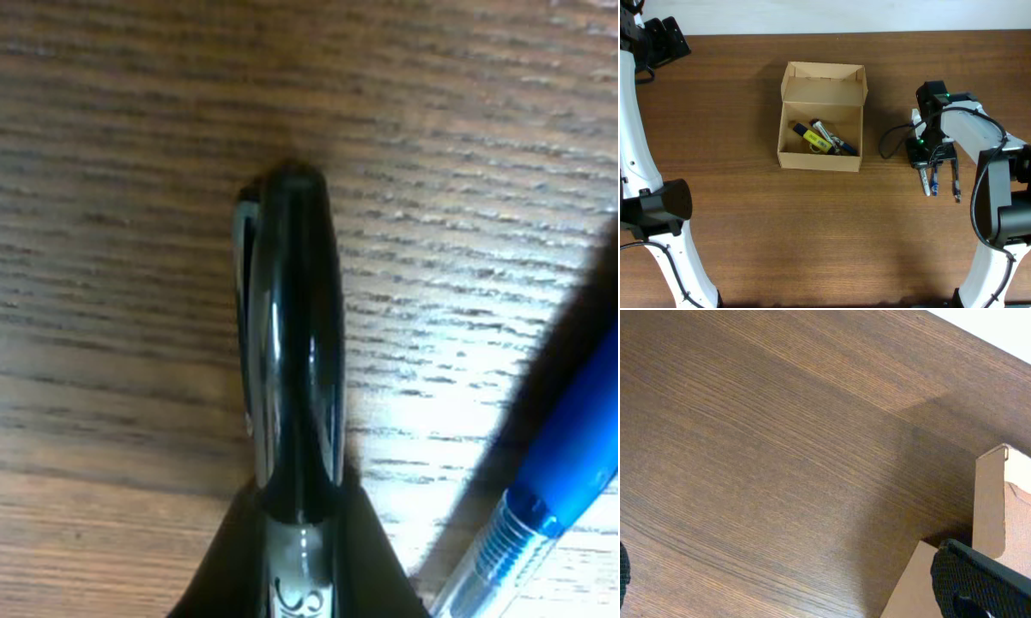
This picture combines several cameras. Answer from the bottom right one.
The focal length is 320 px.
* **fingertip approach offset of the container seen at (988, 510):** 18.6 cm
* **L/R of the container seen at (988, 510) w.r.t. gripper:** Right
